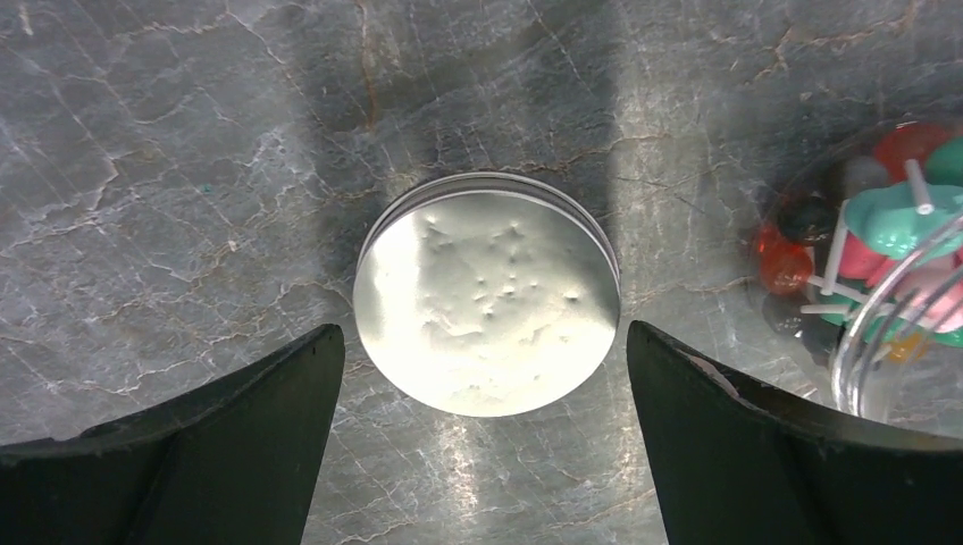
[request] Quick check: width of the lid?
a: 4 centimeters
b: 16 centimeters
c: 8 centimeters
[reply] c
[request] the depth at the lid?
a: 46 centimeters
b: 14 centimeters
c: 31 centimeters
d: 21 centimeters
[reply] b
